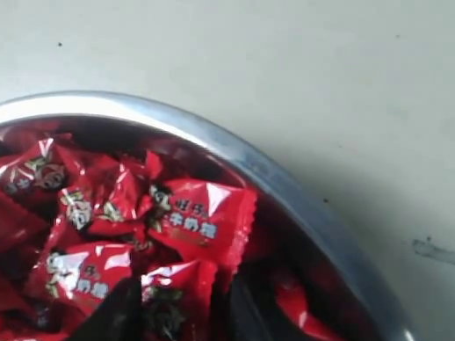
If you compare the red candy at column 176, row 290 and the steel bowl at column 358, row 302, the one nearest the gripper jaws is the red candy.
